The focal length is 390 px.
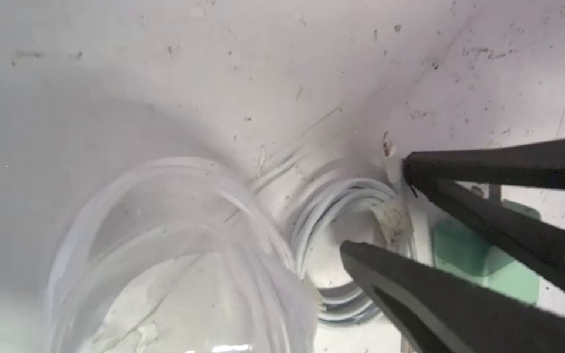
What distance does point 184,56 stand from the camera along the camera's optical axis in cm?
12.0

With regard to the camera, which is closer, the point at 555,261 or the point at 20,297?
the point at 20,297

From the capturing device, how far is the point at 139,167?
120 mm

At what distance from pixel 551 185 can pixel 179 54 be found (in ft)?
0.395

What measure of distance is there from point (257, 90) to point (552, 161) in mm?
95

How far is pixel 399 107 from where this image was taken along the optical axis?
159 millimetres

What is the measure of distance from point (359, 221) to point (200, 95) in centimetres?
7.9

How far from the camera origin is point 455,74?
0.553 feet

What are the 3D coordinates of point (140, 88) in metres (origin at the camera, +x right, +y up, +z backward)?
(-0.042, 0.024, -0.116)

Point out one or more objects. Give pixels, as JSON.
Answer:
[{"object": "open clear plastic case", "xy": [159, 307]}]

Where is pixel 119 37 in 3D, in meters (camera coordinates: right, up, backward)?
(-0.046, 0.037, -0.112)

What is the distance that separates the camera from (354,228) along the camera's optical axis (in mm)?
160

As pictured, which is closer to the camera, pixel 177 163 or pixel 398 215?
pixel 177 163

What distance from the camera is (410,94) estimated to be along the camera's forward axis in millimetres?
160

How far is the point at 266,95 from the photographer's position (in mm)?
134

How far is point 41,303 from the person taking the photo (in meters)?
0.115

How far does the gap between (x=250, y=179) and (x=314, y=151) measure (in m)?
0.027

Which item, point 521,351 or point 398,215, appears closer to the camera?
point 521,351
